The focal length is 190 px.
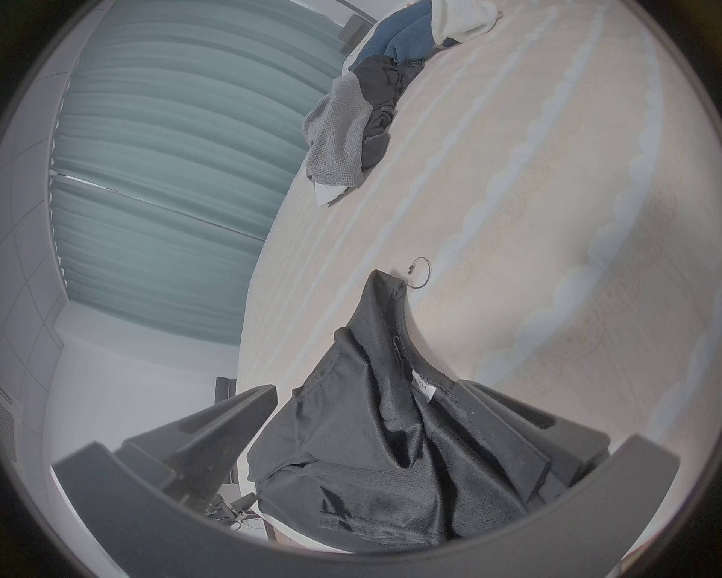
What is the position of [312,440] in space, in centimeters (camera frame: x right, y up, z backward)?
(-5.0, -15.7, -16.8)

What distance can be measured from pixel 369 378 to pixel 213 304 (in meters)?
2.230

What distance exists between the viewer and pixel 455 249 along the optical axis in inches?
4.94

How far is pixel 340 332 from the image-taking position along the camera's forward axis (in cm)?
18.0

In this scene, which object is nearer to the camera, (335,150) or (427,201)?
(427,201)

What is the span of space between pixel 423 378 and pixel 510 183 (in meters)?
0.140

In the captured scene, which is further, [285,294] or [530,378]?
[285,294]

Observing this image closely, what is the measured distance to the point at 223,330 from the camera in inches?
79.48

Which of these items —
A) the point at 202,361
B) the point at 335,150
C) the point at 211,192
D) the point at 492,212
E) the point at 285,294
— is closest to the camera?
the point at 492,212

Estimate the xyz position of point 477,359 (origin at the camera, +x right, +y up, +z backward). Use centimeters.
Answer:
(6.6, -3.9, -9.7)

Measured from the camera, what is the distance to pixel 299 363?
0.281m

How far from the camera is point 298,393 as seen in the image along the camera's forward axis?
8.68 inches

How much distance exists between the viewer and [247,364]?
69.5cm

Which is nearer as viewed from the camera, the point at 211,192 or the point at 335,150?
the point at 335,150

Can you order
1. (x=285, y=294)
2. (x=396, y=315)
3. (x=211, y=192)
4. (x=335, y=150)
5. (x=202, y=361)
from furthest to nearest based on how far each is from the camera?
(x=202, y=361)
(x=211, y=192)
(x=285, y=294)
(x=335, y=150)
(x=396, y=315)

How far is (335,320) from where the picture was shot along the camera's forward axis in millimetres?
226

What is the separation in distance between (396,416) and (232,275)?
6.428 ft

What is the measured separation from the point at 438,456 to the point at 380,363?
0.232ft

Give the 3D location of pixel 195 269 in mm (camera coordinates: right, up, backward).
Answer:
(-1499, 178, -1437)

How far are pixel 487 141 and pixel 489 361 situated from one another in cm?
16.2

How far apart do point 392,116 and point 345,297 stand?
11.76 inches

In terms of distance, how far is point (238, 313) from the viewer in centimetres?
192.6

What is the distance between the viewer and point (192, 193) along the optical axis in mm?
1064
